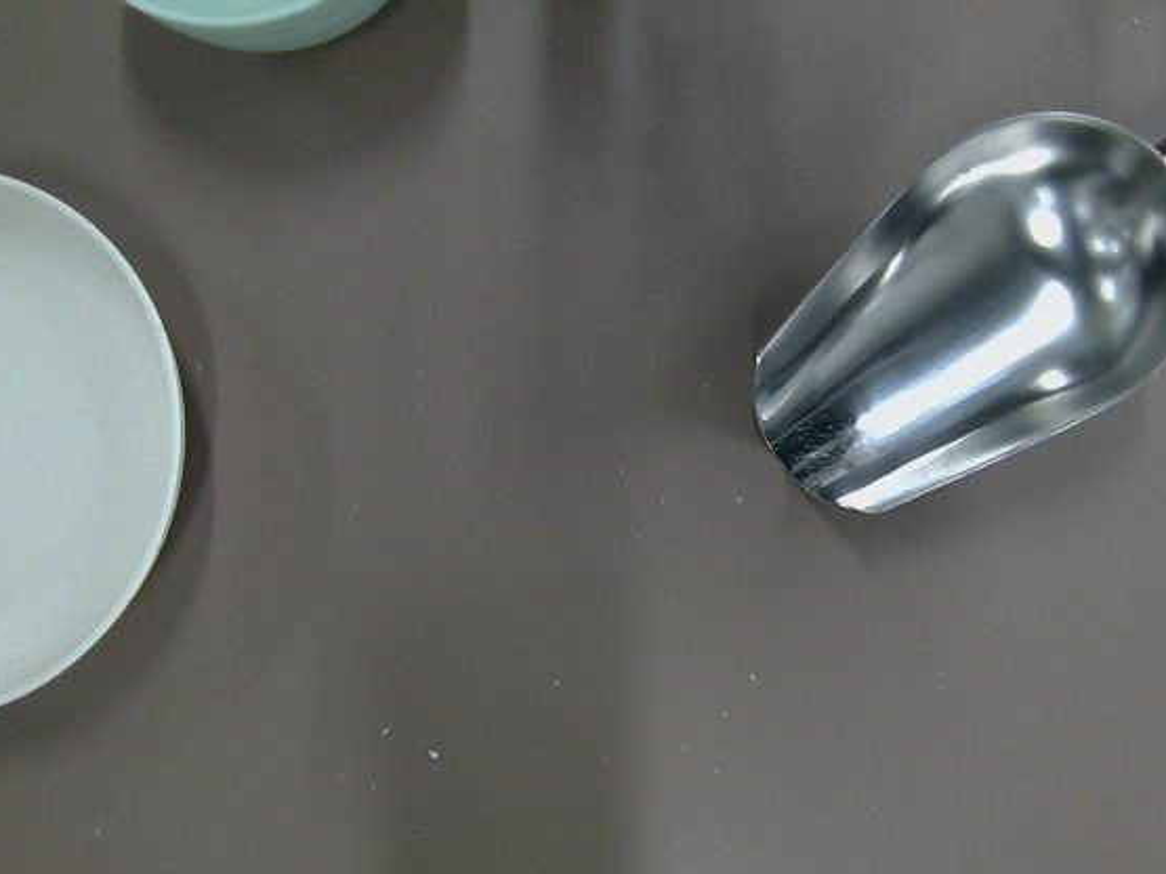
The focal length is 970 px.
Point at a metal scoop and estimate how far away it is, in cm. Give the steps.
Pixel: (1011, 299)
Edges: (970, 137), (1124, 393)
Apparent size = √((1124 - 970)² + (393 - 137)²) = 299 px
Physical size ≈ 9.6 cm
Depth = focal length · physical size / apparent size = 970 · 9.6 / 299 = 31.1 cm
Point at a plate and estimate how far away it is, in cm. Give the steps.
Pixel: (68, 368)
Edges: (70, 209), (70, 664)
Apparent size = 664 - 209 = 455 px
Physical size ≈ 16.3 cm
Depth = focal length · physical size / apparent size = 970 · 16.3 / 455 = 34.7 cm
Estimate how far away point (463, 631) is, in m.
0.351
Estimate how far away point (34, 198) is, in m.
0.351
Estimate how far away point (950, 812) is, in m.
0.336
